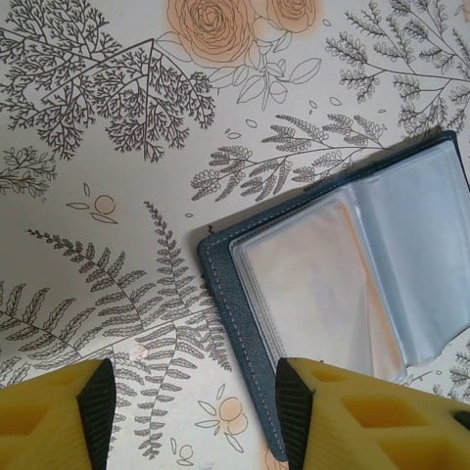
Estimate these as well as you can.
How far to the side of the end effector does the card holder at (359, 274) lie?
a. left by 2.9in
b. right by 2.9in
b. right by 2.9in
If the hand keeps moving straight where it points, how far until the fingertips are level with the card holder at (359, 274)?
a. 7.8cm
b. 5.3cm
a. 7.8cm
